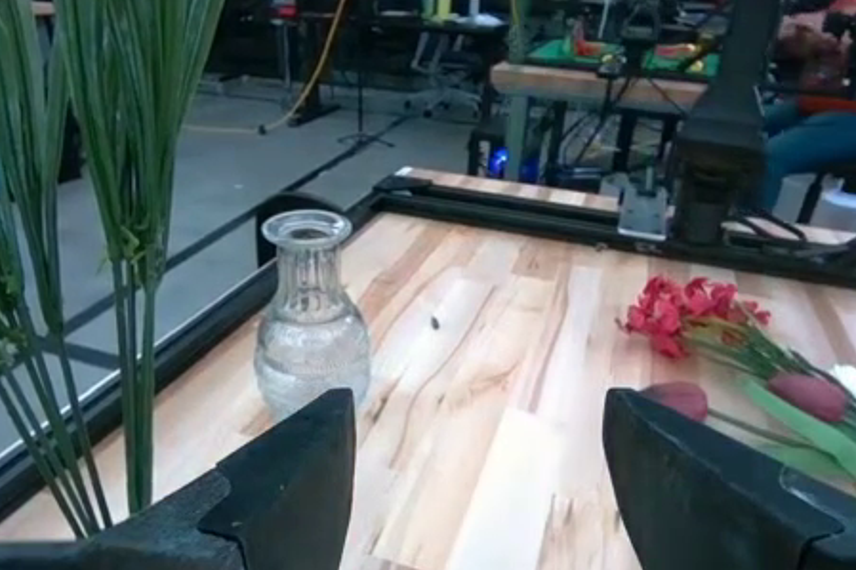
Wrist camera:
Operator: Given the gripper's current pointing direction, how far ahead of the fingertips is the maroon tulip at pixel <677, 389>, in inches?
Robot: 11.4 in
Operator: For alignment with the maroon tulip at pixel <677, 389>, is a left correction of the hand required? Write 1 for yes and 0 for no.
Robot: 0
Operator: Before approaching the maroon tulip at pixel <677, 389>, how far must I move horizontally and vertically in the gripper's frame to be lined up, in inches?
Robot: 6.5 in to the right and 5.6 in down
